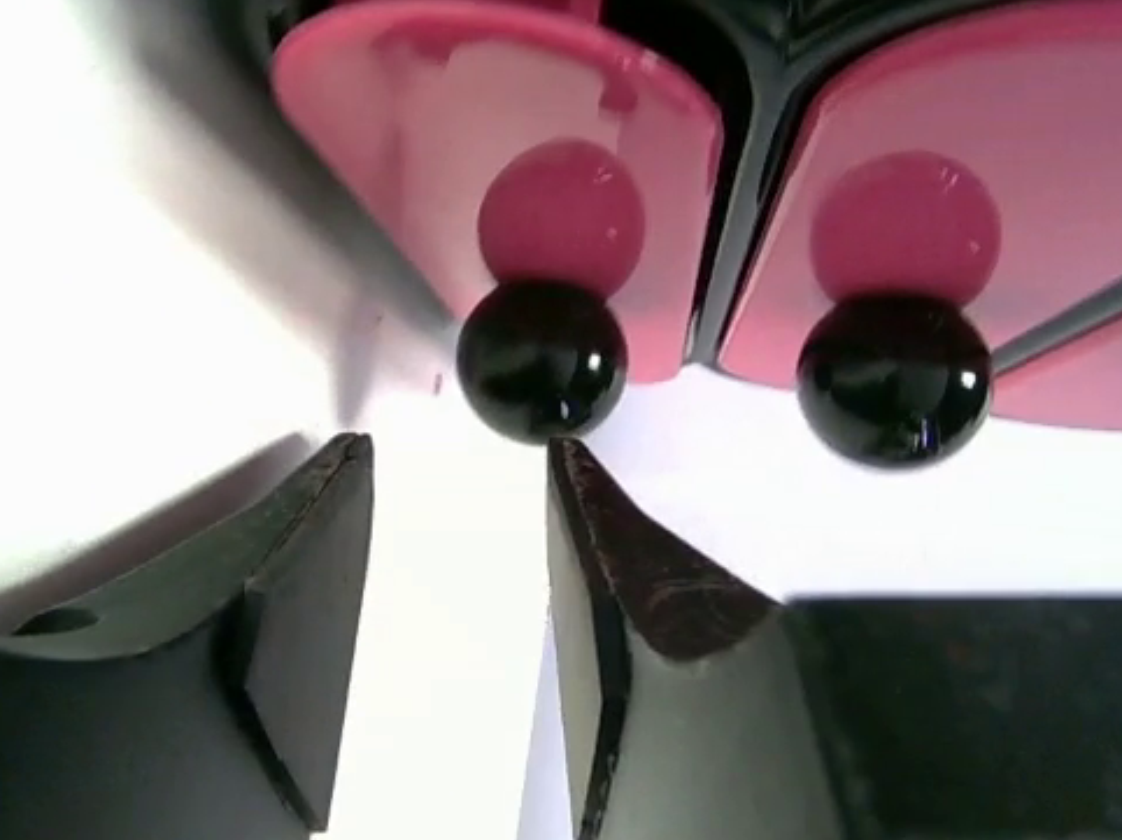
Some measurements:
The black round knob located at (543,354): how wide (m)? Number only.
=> 0.027
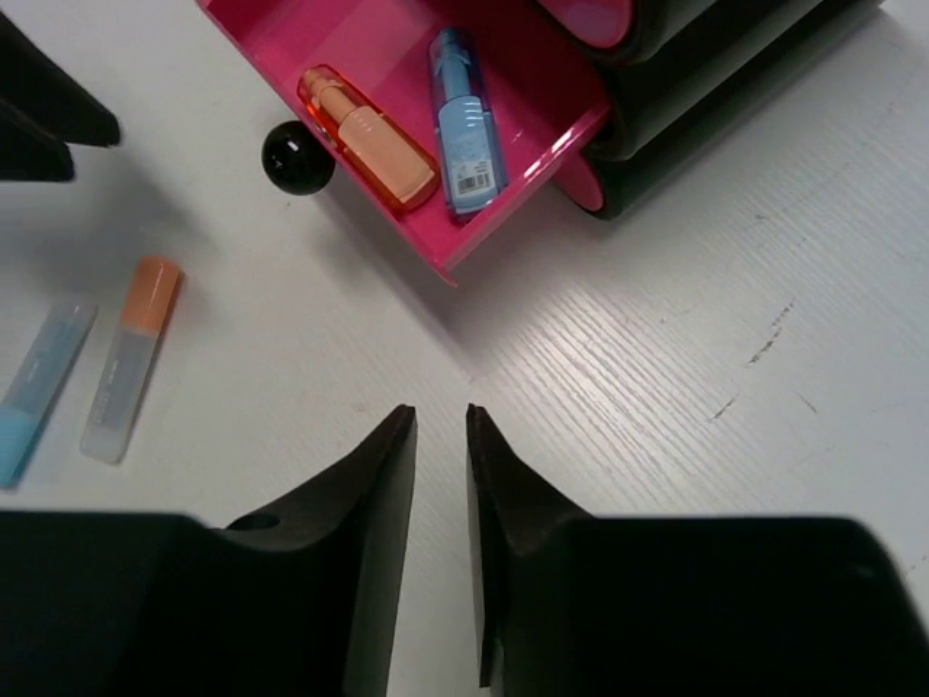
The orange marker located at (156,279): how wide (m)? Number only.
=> 0.024
